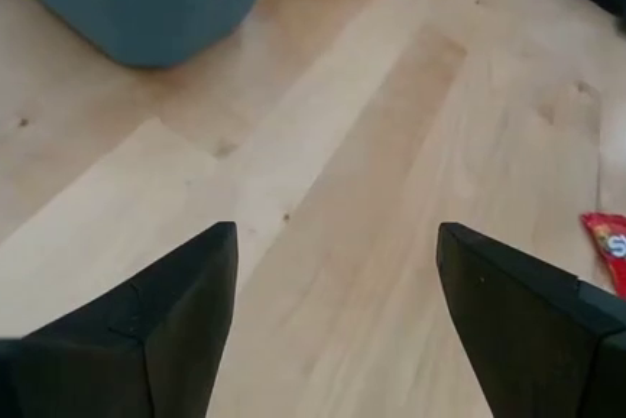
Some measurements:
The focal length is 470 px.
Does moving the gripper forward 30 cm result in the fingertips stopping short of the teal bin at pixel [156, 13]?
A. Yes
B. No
B

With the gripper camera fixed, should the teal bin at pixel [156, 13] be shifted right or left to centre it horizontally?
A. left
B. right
B

